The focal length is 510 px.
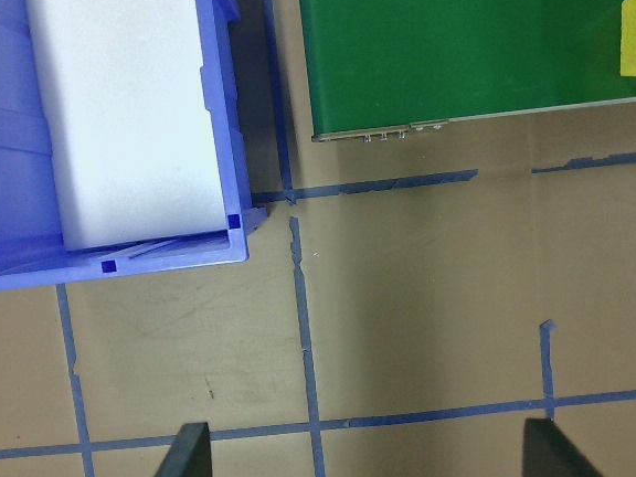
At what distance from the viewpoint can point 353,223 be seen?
508 mm

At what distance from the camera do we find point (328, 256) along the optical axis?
0.513m

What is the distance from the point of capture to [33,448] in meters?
0.546

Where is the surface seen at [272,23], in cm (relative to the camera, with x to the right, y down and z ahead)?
(-4.4, -20.4, 49.1)

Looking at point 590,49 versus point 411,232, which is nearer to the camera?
point 590,49

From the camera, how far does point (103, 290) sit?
1.724 feet

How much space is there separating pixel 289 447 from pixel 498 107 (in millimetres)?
391

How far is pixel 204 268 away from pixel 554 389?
1.242ft

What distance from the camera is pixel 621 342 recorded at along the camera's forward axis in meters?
0.510

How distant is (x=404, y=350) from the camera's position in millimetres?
520

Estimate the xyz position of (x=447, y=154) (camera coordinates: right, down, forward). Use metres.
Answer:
(0.126, -0.082, 0.497)

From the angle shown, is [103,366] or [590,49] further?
[103,366]

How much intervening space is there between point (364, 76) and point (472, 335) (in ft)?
0.904

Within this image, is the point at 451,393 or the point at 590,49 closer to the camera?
the point at 590,49

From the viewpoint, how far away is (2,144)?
16.68 inches

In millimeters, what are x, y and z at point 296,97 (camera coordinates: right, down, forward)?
(-21, -136, 497)

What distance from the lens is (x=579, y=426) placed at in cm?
52.1

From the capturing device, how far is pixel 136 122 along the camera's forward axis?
1.580ft

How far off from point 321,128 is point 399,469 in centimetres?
36.1

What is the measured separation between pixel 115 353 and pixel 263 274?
0.177m

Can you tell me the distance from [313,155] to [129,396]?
316 mm
